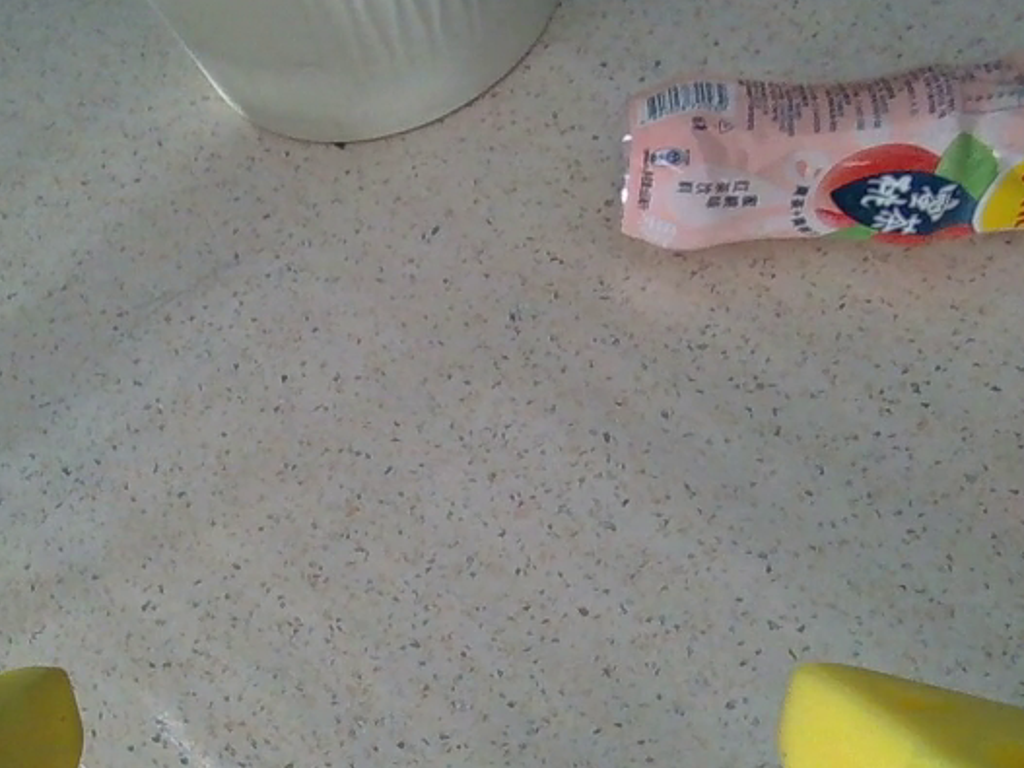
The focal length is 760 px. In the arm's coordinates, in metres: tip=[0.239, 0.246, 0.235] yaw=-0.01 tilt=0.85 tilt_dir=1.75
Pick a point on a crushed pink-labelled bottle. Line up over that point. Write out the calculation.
Crushed pink-labelled bottle: at (820, 172)
Spot straight below the gripper: (546, 714)
Gap right in the picture ~ 0.121 m
Gap up in the picture ~ 0.193 m
Picture right, in the arm's axes = (cos(yaw), sin(yaw)) = (cos(-0.01), sin(-0.01)) = (1.000, -0.010)
Picture up, in the arm's axes = (-sin(yaw), cos(yaw)) = (0.010, 1.000)
Move = gap right * picture right + gap up * picture up = 0.121 * (1.000, -0.010) + 0.193 * (0.010, 1.000) = (0.123, 0.192) m
Goal = tip + move = (0.239, 0.246) + (0.123, 0.192) = (0.362, 0.438) m
Distance to move = sqrt(0.123**2 + 0.192**2) = 0.228 m
Lined up to begin with (within 0.02 m)? 0.228 >= 0.02, so no
